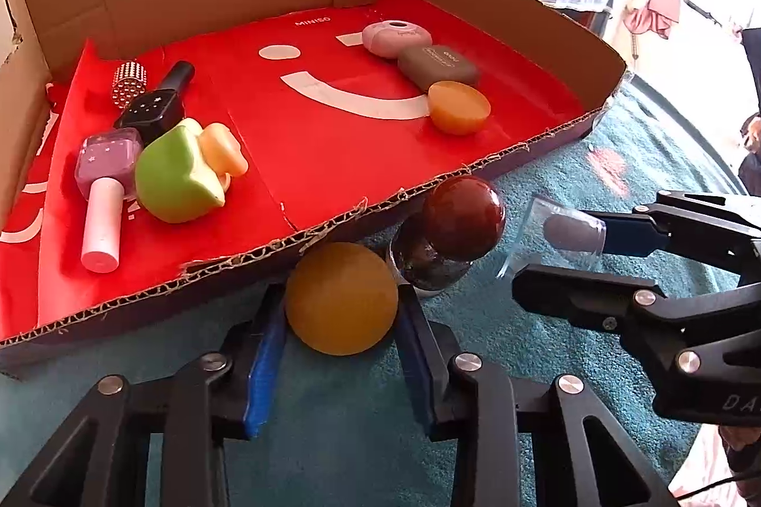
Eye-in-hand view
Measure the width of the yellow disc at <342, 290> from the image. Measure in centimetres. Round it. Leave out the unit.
4
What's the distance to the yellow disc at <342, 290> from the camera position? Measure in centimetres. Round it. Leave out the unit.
10
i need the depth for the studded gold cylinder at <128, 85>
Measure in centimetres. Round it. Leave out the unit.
19
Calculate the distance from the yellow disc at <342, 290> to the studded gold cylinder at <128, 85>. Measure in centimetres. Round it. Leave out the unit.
19
